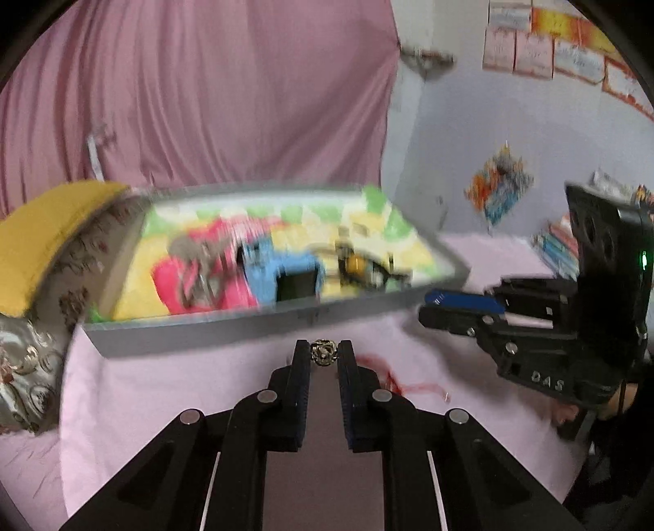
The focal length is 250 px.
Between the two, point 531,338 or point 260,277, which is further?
point 260,277

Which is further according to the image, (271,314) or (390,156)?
(390,156)

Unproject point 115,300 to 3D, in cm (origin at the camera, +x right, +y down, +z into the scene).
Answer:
(-18.0, 1.4, 16.3)

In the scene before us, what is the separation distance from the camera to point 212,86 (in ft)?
2.585

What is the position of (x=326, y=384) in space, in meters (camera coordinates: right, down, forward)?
(0.002, 0.066, 0.156)

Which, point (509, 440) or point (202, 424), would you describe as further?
point (509, 440)

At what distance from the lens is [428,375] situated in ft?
0.562

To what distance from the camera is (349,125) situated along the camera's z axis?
1.128 meters

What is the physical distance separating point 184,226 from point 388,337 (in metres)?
0.272

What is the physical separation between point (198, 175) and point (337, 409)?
4.211ft

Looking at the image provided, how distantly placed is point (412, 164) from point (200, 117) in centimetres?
122.8

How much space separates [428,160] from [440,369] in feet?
4.647

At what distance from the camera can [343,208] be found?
1.298ft

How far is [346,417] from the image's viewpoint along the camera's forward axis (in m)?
0.075

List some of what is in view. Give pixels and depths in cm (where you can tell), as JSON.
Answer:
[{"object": "pink curtain", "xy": [204, 94], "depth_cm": 80.2}, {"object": "blue smartwatch", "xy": [290, 274], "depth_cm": 17.7}, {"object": "small gold filigree bead", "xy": [323, 352], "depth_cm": 12.3}, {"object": "red string bracelet", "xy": [393, 378]}, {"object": "yellow cushion", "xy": [37, 241]}, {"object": "grey tray", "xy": [245, 327], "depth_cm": 15.7}]

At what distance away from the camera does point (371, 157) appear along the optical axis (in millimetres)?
1300

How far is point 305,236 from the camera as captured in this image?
29.8 centimetres

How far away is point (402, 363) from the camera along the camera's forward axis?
0.585 ft
